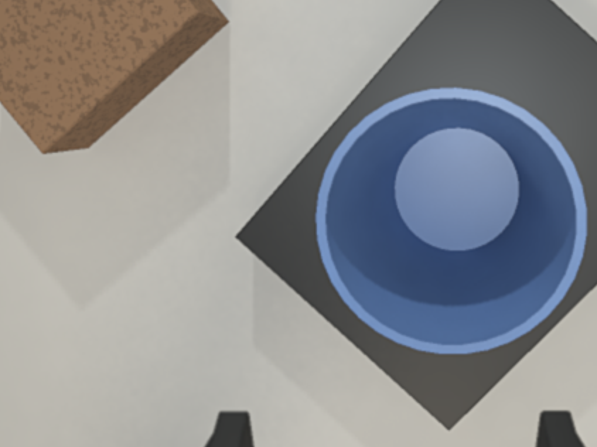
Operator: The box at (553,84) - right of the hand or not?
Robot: yes
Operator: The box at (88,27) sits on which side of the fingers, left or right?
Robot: left
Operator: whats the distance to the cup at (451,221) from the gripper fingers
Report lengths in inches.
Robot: 6.8 inches
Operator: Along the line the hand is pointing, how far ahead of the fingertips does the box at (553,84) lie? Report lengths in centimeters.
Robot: 18.3 centimeters
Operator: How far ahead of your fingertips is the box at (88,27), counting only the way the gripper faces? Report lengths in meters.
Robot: 0.204 meters
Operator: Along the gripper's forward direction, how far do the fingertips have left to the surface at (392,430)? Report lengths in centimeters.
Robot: 15.5 centimeters
